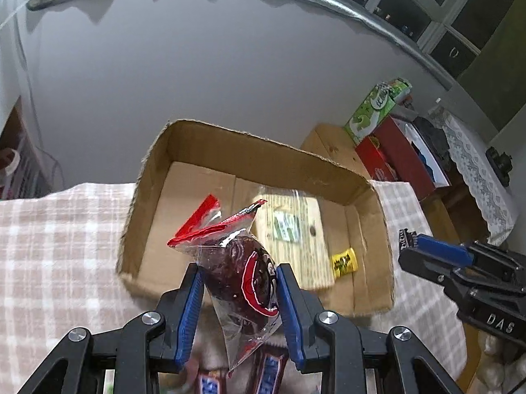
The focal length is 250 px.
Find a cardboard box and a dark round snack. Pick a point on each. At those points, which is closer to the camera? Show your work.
Cardboard box: pixel (193, 159), depth: about 28.4 cm
Dark round snack: pixel (240, 272), depth: about 11.3 cm
Compare the depths: 11.3 < 28.4
Closer: dark round snack
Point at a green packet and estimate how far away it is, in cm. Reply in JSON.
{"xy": [386, 95], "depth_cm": 71.2}
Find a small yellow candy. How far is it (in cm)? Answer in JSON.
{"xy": [345, 263], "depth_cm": 27.2}
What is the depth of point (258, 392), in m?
0.176
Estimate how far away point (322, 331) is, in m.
0.073
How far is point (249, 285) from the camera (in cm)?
11.2
